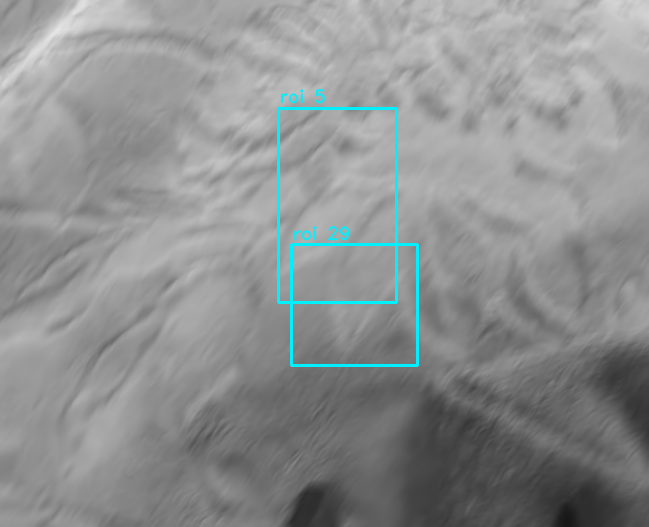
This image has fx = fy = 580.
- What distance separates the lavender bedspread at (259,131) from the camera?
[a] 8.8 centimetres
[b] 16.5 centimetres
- [b] 16.5 centimetres
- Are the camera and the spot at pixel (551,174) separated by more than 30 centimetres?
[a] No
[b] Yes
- [a] No
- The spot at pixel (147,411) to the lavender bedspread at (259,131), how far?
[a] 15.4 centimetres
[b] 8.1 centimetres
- [b] 8.1 centimetres
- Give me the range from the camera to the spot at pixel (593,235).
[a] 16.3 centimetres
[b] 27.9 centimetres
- [a] 16.3 centimetres
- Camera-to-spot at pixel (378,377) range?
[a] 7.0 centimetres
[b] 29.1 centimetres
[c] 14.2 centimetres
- [c] 14.2 centimetres
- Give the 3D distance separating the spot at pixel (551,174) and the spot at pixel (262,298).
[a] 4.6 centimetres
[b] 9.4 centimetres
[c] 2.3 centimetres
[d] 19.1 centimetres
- [b] 9.4 centimetres
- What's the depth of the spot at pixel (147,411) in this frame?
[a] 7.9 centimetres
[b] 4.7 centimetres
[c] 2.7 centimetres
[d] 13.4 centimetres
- [d] 13.4 centimetres
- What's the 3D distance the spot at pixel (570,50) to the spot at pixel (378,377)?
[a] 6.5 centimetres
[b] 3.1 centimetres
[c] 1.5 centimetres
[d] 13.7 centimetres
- [d] 13.7 centimetres
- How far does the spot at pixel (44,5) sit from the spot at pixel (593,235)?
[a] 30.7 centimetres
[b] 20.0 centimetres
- [b] 20.0 centimetres
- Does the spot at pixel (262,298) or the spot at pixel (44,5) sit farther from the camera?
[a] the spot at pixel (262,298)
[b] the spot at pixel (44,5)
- [b] the spot at pixel (44,5)
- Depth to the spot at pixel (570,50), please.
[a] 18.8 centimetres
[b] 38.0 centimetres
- [a] 18.8 centimetres
